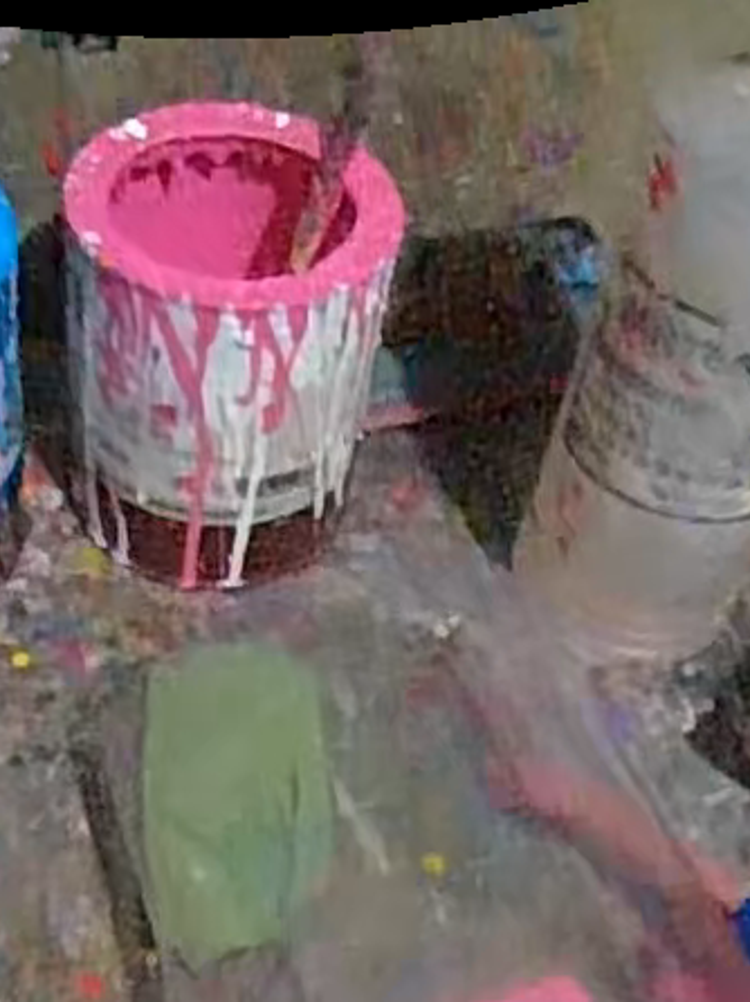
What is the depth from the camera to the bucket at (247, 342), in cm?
54.4
